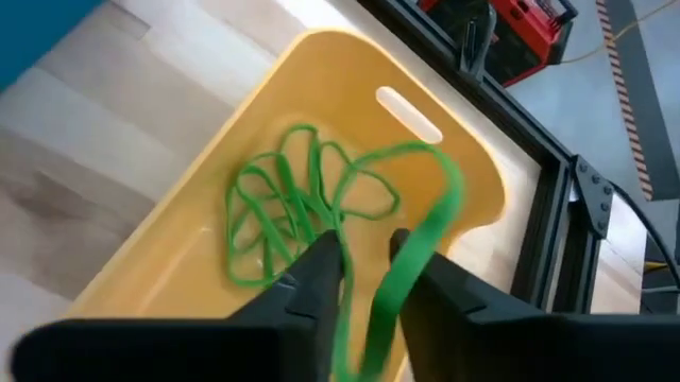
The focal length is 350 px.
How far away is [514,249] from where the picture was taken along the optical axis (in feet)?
0.991

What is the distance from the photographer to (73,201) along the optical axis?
17.2 cm

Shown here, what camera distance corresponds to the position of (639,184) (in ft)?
6.854

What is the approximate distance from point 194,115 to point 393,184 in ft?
0.448

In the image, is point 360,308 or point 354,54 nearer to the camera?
point 354,54

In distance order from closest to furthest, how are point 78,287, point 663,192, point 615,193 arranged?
point 78,287 → point 615,193 → point 663,192

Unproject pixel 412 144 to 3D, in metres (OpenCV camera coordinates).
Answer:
(0.046, -0.026, 0.213)

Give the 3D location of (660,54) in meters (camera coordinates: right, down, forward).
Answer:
(2.415, -0.999, 2.580)

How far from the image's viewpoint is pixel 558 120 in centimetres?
184.5

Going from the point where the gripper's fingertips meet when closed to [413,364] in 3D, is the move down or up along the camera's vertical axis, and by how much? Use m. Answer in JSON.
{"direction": "down", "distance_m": 0.025}

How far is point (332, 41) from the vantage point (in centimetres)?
16.6

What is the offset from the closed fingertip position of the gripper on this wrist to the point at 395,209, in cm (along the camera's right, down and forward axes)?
(3.0, -0.3, 13.8)

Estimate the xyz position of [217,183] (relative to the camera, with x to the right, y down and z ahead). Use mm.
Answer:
(-68, -3, 194)

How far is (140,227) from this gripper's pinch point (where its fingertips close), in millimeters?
74

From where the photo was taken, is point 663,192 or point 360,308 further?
point 663,192

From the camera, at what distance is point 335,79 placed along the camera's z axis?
0.192 metres

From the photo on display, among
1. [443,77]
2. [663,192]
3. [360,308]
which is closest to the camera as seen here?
[360,308]

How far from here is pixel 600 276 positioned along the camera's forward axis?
330mm

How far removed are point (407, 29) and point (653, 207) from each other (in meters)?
2.632

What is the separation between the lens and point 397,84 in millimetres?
184

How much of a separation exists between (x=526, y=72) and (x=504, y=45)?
0.150 meters

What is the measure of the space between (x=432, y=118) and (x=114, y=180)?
6.88 inches

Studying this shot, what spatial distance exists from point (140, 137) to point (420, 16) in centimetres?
22.8

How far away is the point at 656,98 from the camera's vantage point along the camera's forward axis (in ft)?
7.901

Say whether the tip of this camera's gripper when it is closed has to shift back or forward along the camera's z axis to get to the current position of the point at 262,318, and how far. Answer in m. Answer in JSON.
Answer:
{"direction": "back", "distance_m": 0.052}

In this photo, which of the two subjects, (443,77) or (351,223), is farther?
(443,77)

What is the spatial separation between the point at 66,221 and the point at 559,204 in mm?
368
